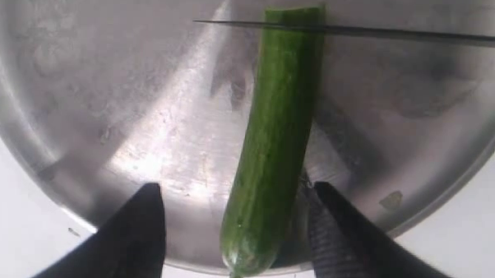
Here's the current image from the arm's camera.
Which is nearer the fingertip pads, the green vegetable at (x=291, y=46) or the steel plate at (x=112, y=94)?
green vegetable
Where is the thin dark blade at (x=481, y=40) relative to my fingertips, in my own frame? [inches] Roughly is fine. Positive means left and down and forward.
-4, -1, +3
